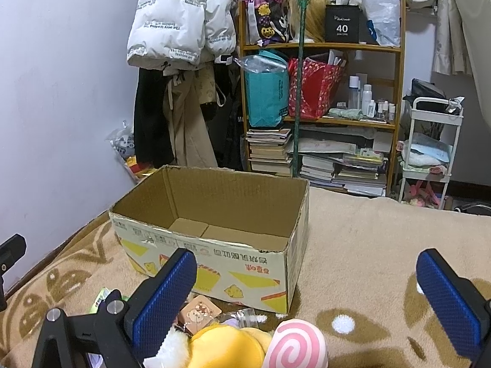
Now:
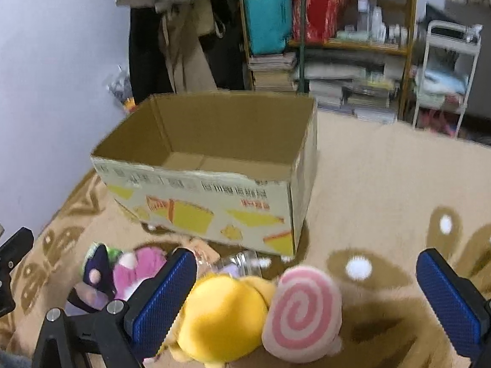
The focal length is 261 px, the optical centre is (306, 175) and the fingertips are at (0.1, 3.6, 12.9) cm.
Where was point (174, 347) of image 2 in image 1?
out of view
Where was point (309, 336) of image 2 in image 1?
out of view
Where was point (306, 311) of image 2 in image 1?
[297, 354]
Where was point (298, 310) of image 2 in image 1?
[291, 353]
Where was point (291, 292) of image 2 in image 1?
[286, 339]
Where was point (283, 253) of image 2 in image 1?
[278, 311]
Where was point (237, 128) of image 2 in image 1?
[239, 203]
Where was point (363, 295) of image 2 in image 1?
[347, 346]
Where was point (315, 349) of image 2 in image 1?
out of view
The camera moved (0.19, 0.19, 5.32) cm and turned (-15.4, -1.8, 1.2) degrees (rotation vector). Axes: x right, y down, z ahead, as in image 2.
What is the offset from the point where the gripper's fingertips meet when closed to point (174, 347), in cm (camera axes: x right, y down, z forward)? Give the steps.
In image 1: out of view, so can't triangulate
Estimated depth ≈ 17.4 cm
Right of the camera ≈ -11.9 cm
Down from the camera ≈ 15.5 cm
From the fingertips = (right, down, depth) − fingertips = (-11.9, 15.5, 17.4) − (0.1, 3.6, 12.9) = (-12.0, 11.9, 4.5) cm
Would closing now pinch that exact spot? no
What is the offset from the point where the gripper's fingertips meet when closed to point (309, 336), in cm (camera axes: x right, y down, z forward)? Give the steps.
In image 1: out of view, so can't triangulate
Estimated depth ≈ 16.3 cm
Right of the camera ≈ 0.2 cm
Down from the camera ≈ 11.7 cm
From the fingertips = (right, down, depth) − fingertips = (0.2, 11.7, 16.3) − (0.1, 3.6, 12.9) = (0.1, 8.1, 3.4) cm
Would closing now pinch that exact spot? no
